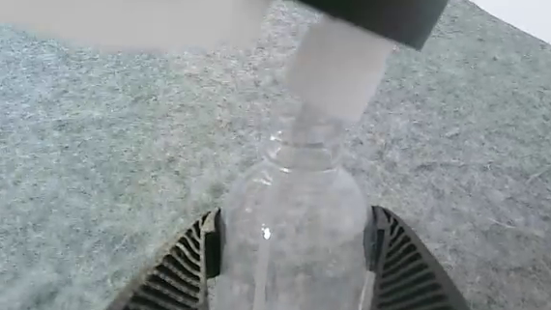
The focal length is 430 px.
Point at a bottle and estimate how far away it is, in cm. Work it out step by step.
Location: (291, 290)
Opposite edges: (226, 233), (365, 235)
Apparent span = sqrt((365 - 226)^2 + (235 - 233)^2) = 139 px
Real span: about 3.9 cm
Depth = focal length * real span / apparent span = 430 * 3.9 / 139 = 12.1 cm
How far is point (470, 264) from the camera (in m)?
0.254
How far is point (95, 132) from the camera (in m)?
0.300
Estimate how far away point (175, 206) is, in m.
0.263
